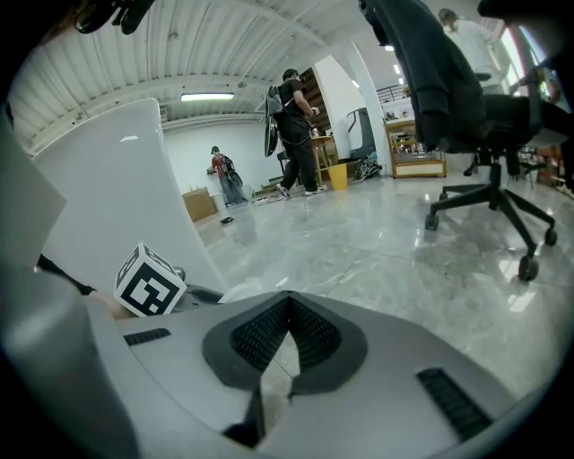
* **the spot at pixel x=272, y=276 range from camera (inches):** 16.9
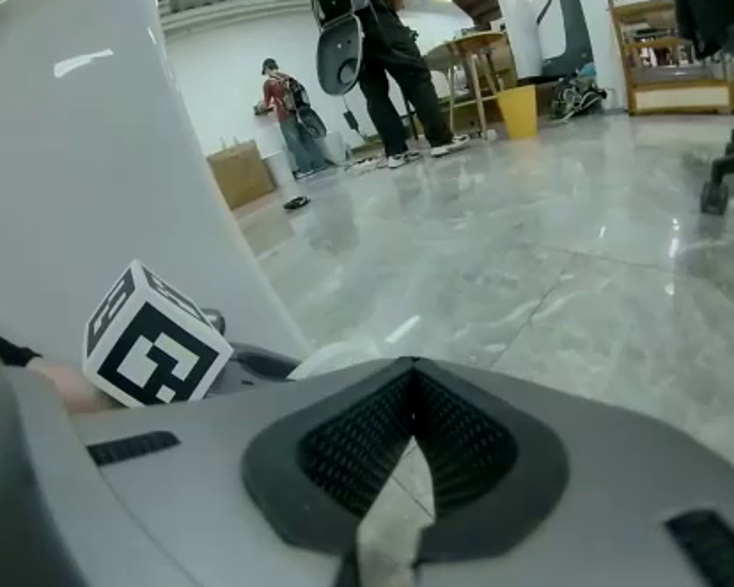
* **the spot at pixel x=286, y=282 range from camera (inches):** 26.0
